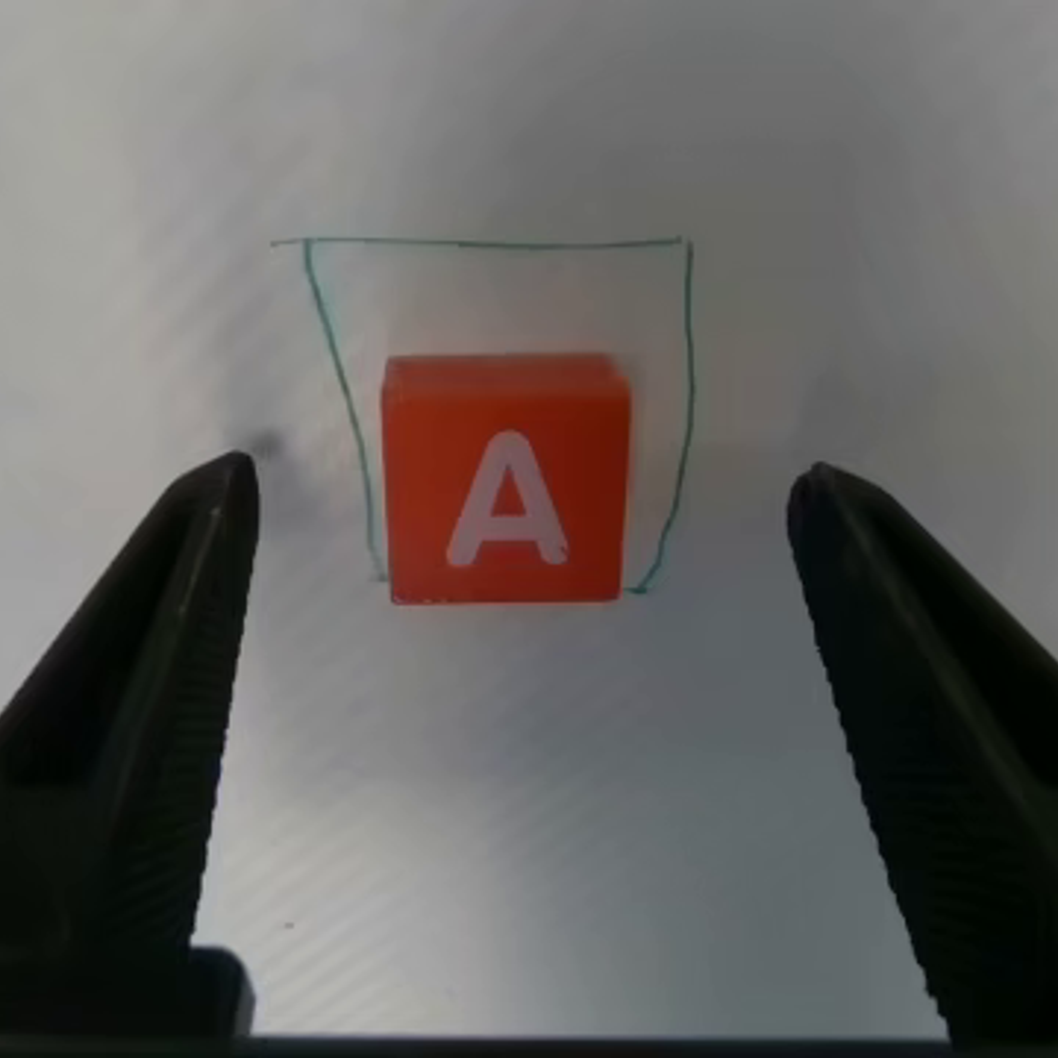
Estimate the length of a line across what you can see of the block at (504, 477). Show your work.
Real size ≈ 2.9 cm
Endpoints: (386, 477), (627, 477)
Size in pixels = 627 - 386 = 241 px
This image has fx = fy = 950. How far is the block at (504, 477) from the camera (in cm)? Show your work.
Depth = focal length × real size / size in pixels = 950 × 2.9 / 241 = 11.4 cm
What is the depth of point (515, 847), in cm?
15.9
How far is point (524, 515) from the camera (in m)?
0.12
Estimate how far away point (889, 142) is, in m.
0.11
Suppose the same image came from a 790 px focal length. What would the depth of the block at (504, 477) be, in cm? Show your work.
Depth = focal length × real size / size in pixels = 790 × 2.9 / 241 = 9.5 cm
